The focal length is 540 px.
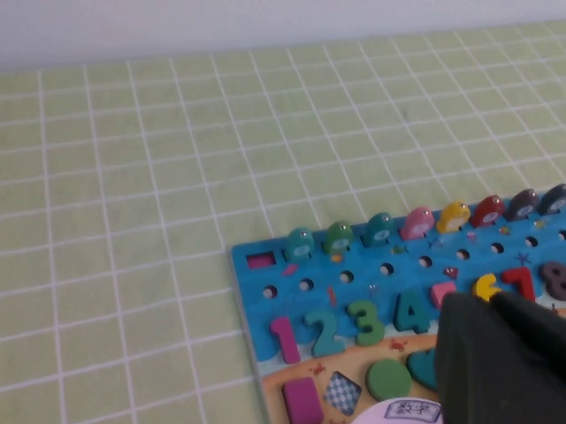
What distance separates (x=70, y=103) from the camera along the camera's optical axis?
57.5cm

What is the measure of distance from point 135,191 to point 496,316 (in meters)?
0.454

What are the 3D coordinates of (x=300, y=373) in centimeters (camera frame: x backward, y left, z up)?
(-41.9, -1.2, -12.1)

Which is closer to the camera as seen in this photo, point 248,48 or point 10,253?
point 10,253

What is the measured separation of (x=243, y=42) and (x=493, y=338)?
62.2cm

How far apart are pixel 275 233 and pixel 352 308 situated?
0.338 feet

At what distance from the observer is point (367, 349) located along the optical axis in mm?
435

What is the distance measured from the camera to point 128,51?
63.0 cm

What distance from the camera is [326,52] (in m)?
0.668

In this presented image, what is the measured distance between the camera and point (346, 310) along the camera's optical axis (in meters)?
0.451

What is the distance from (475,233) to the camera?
1.687 ft

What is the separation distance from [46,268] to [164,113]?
21.0cm

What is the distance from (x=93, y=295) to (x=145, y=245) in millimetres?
62

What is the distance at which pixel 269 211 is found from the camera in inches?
20.26

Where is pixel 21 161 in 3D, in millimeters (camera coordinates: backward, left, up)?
(-523, 253, 54)

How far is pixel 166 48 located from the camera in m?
0.638

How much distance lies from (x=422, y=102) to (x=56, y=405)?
483 mm

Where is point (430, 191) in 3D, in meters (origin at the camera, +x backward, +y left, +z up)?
(-0.549, -0.148, 0.027)

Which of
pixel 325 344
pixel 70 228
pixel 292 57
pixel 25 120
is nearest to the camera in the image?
pixel 325 344

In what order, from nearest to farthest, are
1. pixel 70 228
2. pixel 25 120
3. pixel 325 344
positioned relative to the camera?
1. pixel 325 344
2. pixel 70 228
3. pixel 25 120

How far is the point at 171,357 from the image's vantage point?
42.2 cm

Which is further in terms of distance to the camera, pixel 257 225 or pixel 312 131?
pixel 312 131

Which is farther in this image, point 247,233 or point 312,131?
point 312,131
